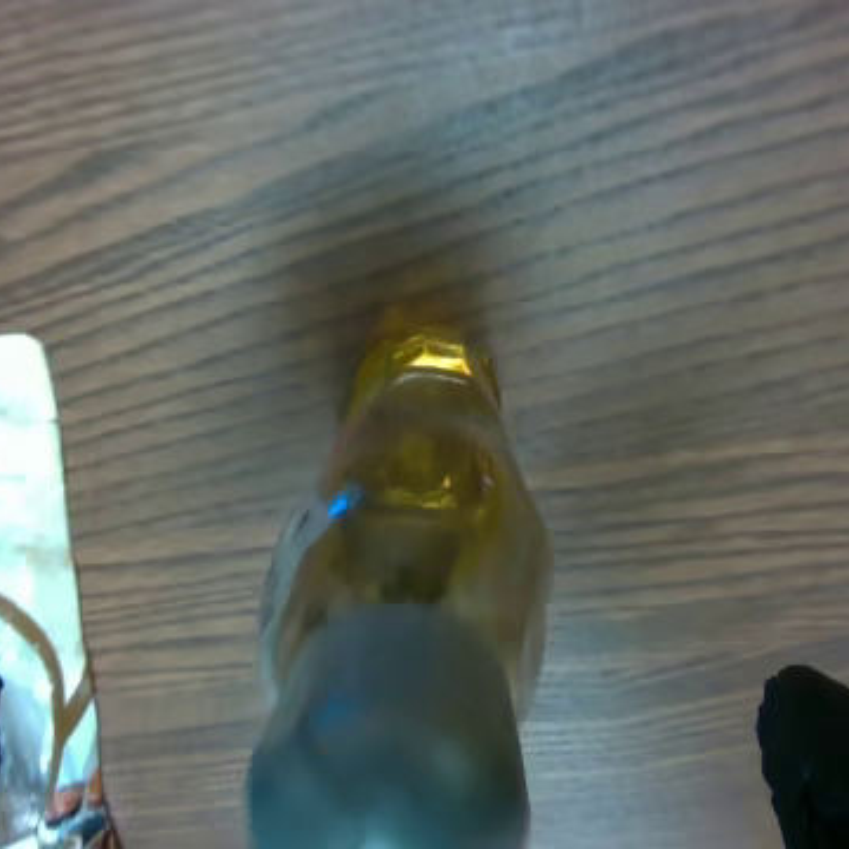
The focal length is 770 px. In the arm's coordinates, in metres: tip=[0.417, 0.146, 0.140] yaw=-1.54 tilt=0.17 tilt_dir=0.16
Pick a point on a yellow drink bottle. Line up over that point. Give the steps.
Yellow drink bottle: at (395, 663)
Where the gripper would land: (394, 701)
Error right in the picture ≈ 0.000 m
Error up in the picture ≈ 0.010 m
Picture right, in the arm's axes = (cos(yaw), sin(yaw)) = (cos(-1.54), sin(-1.54)) = (0.031, -1.000)
Picture up, in the arm's axes = (-sin(yaw), cos(yaw)) = (1.000, 0.031)
Move = error right × picture right + error up × picture up = 0.000 × (0.031, -1.000) + 0.010 × (1.000, 0.031) = (0.010, 0.000) m
Goal = tip + move = (0.417, 0.146) + (0.010, 0.000) = (0.427, 0.146) m
Length of the move = √(0.010² + 0.000²) = 0.010 m
Lined up already (within 0.02 m)? 0.010 < 0.02, so yes
